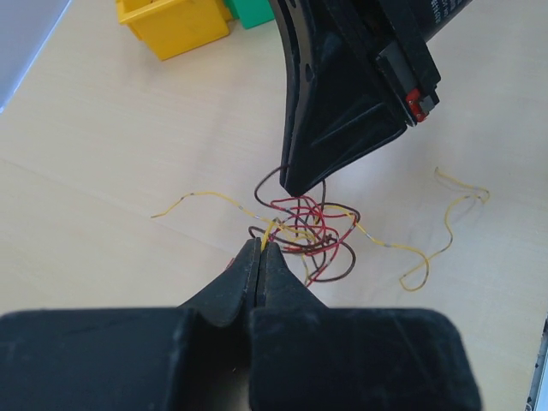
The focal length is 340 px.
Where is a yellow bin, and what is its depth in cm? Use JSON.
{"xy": [174, 27], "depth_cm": 40.4}
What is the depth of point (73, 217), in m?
0.41
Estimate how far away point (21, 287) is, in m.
0.39
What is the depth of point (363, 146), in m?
0.20
